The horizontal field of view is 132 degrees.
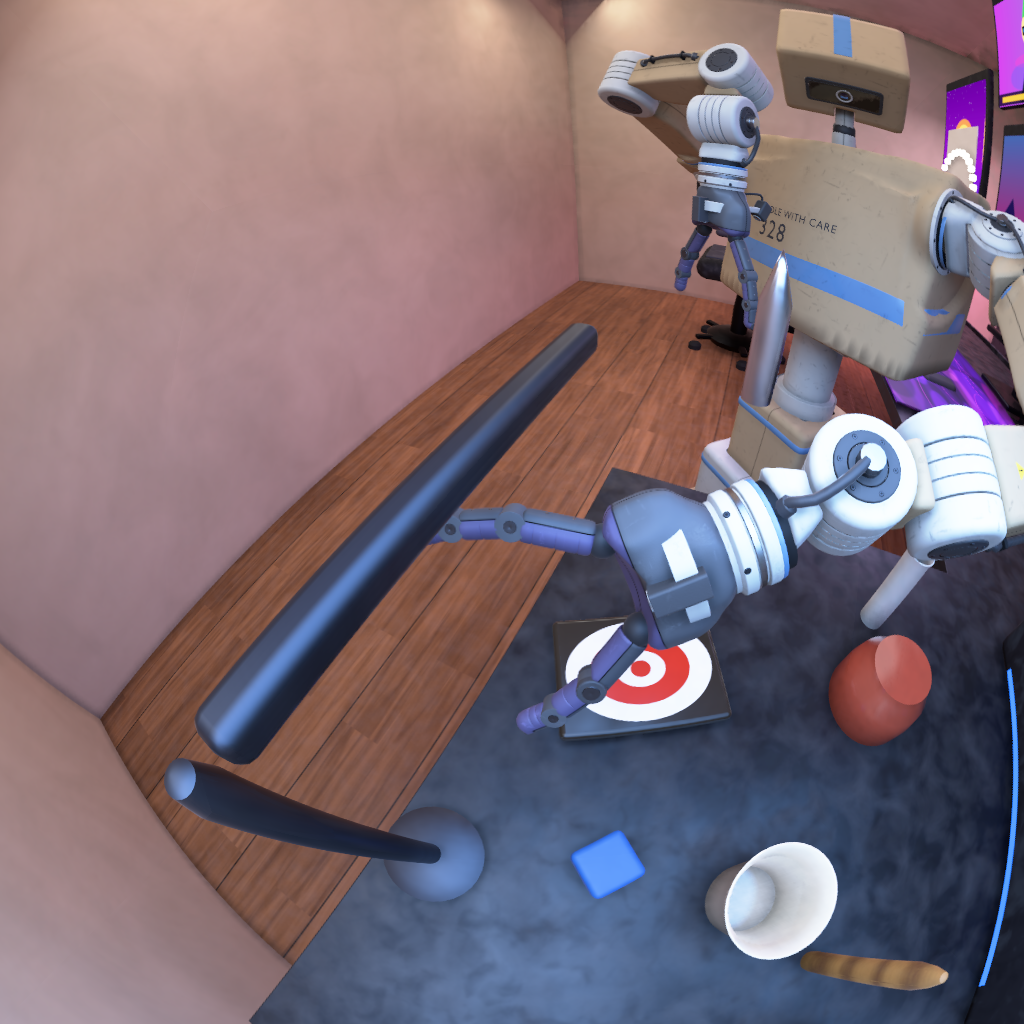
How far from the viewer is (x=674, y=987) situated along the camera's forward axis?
0.664ft

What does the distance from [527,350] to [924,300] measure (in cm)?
256.9

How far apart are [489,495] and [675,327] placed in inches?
85.75

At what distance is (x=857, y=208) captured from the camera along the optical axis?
35.7 centimetres

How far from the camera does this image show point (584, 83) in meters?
2.500

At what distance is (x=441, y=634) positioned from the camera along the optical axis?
1.333m

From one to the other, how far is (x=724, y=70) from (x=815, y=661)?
68.1 cm

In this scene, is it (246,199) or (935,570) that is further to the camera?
(246,199)

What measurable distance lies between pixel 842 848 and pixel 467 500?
1.630m

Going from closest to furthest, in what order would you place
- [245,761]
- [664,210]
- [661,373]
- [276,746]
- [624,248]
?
1. [245,761]
2. [276,746]
3. [661,373]
4. [664,210]
5. [624,248]

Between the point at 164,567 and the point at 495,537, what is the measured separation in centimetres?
169.2

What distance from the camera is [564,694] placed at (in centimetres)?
26.4

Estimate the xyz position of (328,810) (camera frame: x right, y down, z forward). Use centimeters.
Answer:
(-49.3, 80.3, 93.6)

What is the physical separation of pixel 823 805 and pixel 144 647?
2.005 m

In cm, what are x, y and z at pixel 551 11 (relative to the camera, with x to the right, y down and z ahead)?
(32.0, -404.9, 191.5)

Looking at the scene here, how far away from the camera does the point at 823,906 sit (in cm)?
18.1

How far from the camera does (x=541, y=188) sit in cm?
281.3

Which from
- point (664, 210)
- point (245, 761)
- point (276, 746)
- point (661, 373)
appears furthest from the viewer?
point (664, 210)

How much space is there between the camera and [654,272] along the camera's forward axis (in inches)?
138.90

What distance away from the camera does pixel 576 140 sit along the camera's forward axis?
2.939 meters

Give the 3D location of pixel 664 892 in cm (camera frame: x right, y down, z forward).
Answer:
(13.5, 33.7, 27.5)

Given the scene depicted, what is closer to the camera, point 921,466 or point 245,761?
point 245,761

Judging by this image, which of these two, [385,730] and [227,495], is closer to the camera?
[385,730]
